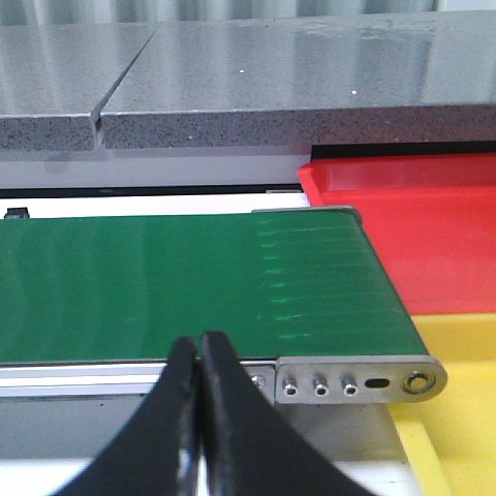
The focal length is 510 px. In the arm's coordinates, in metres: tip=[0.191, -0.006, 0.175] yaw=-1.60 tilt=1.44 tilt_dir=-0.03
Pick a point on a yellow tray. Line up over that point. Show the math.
Yellow tray: pixel (478, 383)
Where the gripper would land: below the image
Offset right in the image: about 0.168 m
Offset up in the image: about 0.151 m
Image right, in the arm's axes = (cos(yaw), sin(yaw)) = (cos(-1.60), sin(-1.60)) = (-0.029, -1.000)
Image up, in the arm's axes = (-sin(yaw), cos(yaw)) = (1.000, -0.029)
Move = offset right * image right + offset up * image up = 0.168 * (-0.029, -1.000) + 0.151 * (1.000, -0.029) = (0.146, -0.172) m
Goal = tip + move = (0.191, -0.006) + (0.146, -0.172) = (0.337, -0.178) m
Distance to move = sqrt(0.146^2 + (-0.172)^2) = 0.226 m
Lined up already (within 0.02 m)? 0.226 >= 0.02, so no
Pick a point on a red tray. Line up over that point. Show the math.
Red tray: pixel (446, 227)
Where the gripper would land: below the image
Offset right in the image: about 0.227 m
Offset up in the image: about 0.342 m
Image right, in the arm's axes = (cos(yaw), sin(yaw)) = (cos(-1.60), sin(-1.60)) = (-0.029, -1.000)
Image up, in the arm's axes = (-sin(yaw), cos(yaw)) = (1.000, -0.029)
Move = offset right * image right + offset up * image up = 0.227 * (-0.029, -1.000) + 0.342 * (1.000, -0.029) = (0.335, -0.237) m
Goal = tip + move = (0.191, -0.006) + (0.335, -0.237) = (0.526, -0.243) m
Distance to move = sqrt(0.335^2 + (-0.237)^2) = 0.410 m
Lined up already (within 0.02 m)? 0.410 >= 0.02, so no
